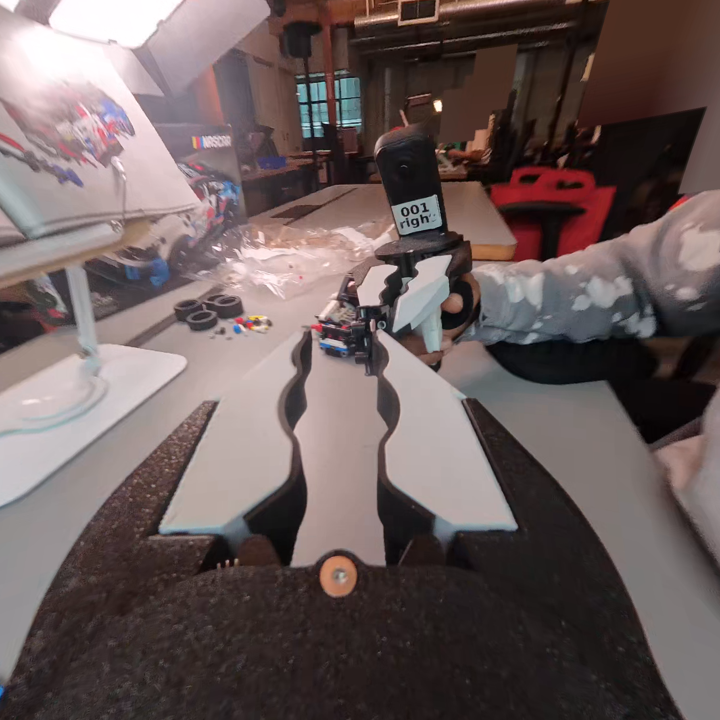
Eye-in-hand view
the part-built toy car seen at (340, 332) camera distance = 39.8 centimeters.
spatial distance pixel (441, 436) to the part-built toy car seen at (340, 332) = 32.3 centimeters.
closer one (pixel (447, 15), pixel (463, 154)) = Pixel (463, 154).
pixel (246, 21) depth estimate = 49.8 centimeters.
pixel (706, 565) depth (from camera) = 20.3 centimeters.
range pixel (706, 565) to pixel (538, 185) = 112.7 centimeters.
